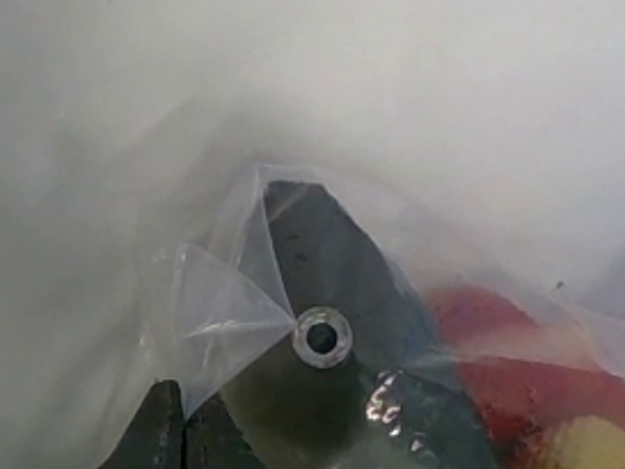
**the camera and pixel x=477, y=394 less than 0.3 m apart? (Y/N)**
Y.

**Need depth of pixel x=67, y=284 from the camera. Report lengths in m.**
Its depth is about 0.153 m.

**I want to know how far pixel x=113, y=271 is from the camera. Report lengths in m.**
It's roughly 0.158 m from the lens.

**Distance between pixel x=259, y=10 and pixel x=493, y=188 please
Report lengths in m.**
approx 0.080 m

